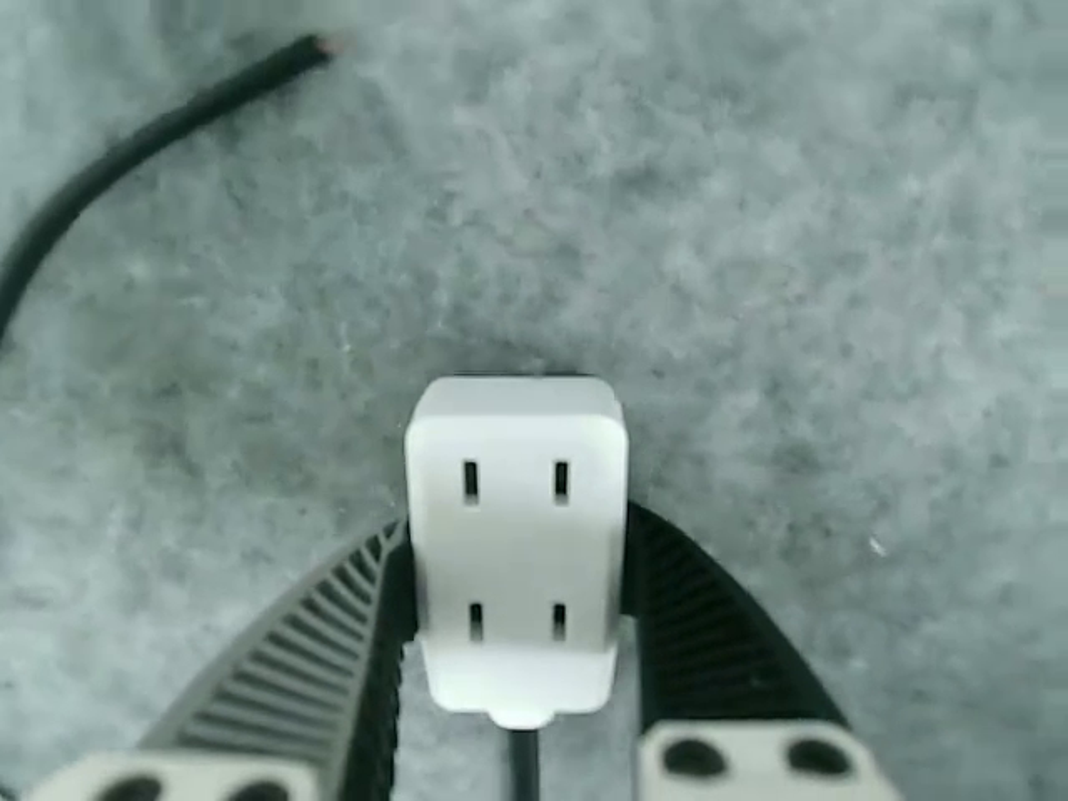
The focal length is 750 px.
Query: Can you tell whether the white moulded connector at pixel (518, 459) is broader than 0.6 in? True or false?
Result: True
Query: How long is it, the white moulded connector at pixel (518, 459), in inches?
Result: Approximately 2.1 in
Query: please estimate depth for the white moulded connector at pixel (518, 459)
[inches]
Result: Approximately 4.0 in
